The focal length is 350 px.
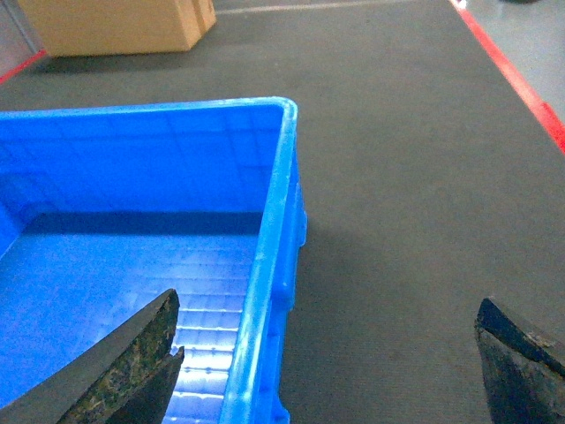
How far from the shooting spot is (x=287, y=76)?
82.1cm

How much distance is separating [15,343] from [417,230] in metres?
0.486

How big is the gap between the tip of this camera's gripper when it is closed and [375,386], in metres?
0.269

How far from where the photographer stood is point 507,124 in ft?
1.983

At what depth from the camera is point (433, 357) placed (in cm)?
33.8

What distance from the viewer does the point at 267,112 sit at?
0.365 m

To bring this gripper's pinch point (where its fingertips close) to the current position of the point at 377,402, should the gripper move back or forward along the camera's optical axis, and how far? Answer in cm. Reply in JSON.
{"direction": "forward", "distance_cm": 21.5}

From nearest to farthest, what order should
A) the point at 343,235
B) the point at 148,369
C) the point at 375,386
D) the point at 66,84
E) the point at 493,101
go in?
the point at 148,369, the point at 375,386, the point at 343,235, the point at 493,101, the point at 66,84

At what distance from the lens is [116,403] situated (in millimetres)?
72

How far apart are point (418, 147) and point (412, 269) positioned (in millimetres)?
256

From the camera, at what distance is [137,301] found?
412mm

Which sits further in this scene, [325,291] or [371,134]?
[371,134]

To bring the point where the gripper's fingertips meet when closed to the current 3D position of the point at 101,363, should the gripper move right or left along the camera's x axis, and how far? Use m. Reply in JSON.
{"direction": "left", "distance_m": 0.046}

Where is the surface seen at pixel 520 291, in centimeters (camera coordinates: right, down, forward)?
(24.9, 7.7, 37.8)

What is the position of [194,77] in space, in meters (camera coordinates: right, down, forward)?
(-0.229, -0.352, 0.868)

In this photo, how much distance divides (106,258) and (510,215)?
52.8cm

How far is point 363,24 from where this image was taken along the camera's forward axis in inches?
40.17

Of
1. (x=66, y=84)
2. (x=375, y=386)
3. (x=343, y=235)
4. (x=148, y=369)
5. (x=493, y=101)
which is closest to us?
(x=148, y=369)

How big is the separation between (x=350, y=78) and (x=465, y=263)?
1.739ft

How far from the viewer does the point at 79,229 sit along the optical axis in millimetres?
503

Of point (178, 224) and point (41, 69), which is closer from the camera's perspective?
point (178, 224)

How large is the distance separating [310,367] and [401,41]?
34.08 inches

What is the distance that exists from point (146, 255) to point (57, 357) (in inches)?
5.66

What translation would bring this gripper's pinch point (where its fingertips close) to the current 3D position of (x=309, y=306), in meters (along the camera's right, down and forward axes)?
(0.014, 0.072, 0.287)

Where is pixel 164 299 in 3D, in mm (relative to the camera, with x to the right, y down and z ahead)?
(-32, 20, 91)

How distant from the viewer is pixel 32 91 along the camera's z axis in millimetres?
914
